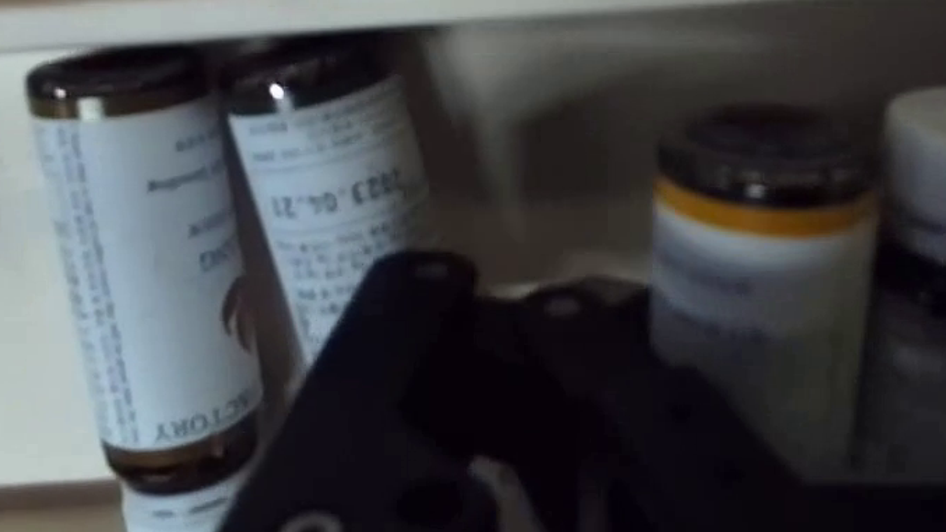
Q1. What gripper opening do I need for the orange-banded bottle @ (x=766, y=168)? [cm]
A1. 2.5 cm

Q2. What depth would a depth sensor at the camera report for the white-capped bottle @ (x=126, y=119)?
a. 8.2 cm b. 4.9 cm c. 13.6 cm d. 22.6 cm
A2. c

